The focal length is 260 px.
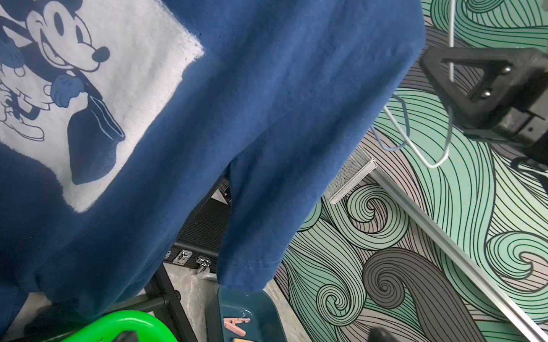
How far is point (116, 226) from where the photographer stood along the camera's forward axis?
248 millimetres

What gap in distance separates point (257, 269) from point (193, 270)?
0.375 meters

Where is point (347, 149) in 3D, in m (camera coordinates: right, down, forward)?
(0.062, -0.016, 0.229)

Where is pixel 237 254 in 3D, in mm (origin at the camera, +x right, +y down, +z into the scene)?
(-38, 81, 254)

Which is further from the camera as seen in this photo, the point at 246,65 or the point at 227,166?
the point at 227,166

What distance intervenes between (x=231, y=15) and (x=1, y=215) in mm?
295

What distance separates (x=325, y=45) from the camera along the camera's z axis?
0.692ft

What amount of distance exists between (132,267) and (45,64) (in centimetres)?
18.9

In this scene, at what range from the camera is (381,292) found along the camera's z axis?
71.2cm

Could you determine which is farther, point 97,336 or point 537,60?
point 97,336

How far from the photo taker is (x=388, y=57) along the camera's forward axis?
0.704 feet

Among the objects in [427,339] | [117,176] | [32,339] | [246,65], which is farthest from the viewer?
[427,339]

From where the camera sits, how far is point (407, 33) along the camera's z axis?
0.691 feet

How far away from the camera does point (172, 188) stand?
0.231 metres

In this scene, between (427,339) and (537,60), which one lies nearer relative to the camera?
(537,60)

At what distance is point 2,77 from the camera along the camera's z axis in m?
0.182

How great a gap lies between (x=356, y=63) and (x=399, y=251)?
0.629m

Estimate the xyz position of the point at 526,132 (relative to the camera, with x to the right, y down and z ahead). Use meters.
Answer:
(0.200, -0.027, 0.227)

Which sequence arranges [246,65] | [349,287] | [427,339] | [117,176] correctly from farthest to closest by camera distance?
[349,287] > [427,339] > [117,176] > [246,65]

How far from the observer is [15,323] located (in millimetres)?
289

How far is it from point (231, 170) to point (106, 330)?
239 millimetres

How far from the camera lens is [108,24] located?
0.596 feet

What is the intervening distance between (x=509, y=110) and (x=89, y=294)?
1.475 ft
